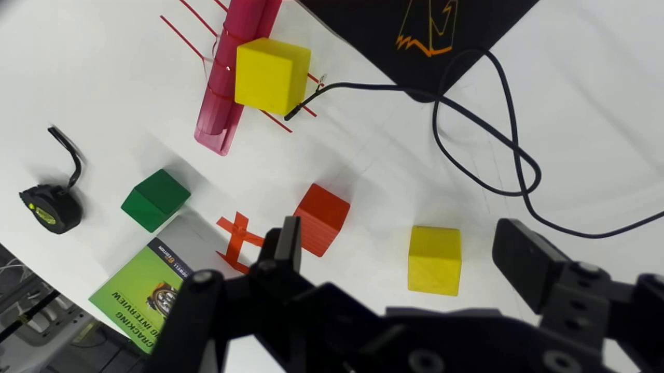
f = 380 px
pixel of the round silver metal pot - not in frame
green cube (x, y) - 155,200
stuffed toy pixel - not found
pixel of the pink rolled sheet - 226,78
